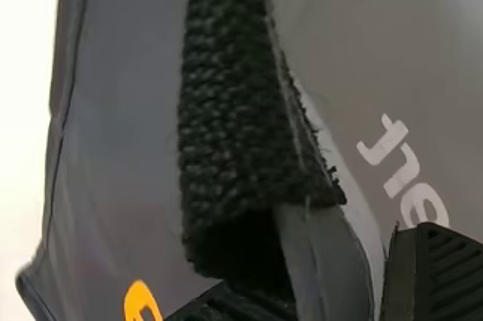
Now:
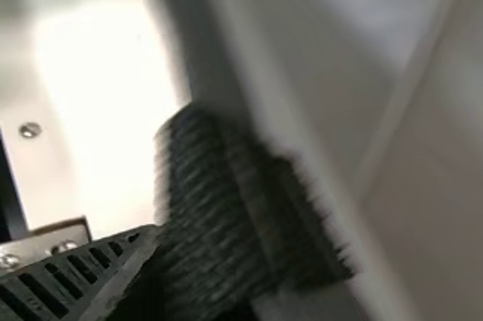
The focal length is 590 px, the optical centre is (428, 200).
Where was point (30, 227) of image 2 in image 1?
out of view
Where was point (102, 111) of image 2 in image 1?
out of view
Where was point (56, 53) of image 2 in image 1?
out of view
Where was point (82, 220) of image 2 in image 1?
out of view
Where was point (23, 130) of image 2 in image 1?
out of view
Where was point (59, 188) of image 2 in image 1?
out of view
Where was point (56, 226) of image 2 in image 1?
out of view
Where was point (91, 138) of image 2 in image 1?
out of view
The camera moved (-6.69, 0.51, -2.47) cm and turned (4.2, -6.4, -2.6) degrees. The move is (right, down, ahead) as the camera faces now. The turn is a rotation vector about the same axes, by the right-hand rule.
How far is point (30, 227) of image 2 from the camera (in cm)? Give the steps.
In image 1: out of view, so can't triangulate
Estimated depth ~ 44.0 cm
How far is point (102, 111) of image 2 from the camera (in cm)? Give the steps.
In image 1: out of view, so can't triangulate
Estimated depth ~ 48.2 cm
